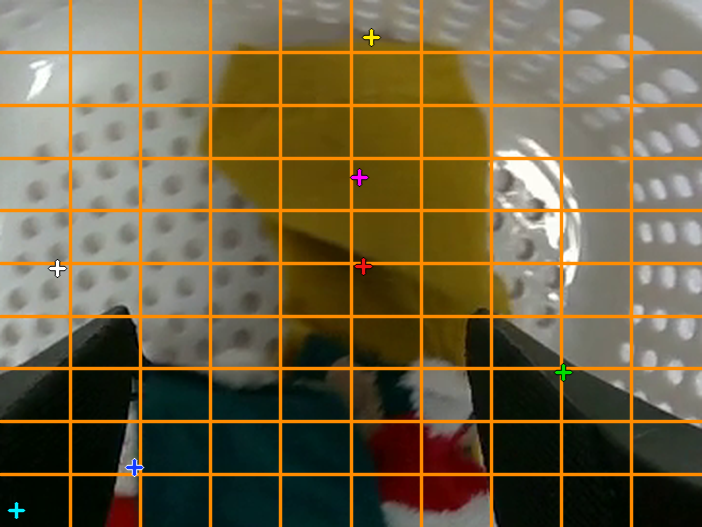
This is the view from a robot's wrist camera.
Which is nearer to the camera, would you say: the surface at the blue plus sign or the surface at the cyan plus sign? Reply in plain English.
The surface at the cyan plus sign is closer to the camera.

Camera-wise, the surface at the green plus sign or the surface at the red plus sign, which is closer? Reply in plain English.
The surface at the green plus sign is closer to the camera.

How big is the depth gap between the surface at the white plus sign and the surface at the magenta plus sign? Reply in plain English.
About 3.6 cm.

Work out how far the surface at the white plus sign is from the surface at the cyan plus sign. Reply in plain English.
Close to 15.7 cm.

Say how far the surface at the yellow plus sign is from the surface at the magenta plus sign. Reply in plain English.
Best guess: 4.2 cm.

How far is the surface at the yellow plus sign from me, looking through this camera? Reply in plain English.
Maybe 20.9 cm.

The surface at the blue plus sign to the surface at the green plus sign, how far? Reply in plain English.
My estimate is 15.5 cm.

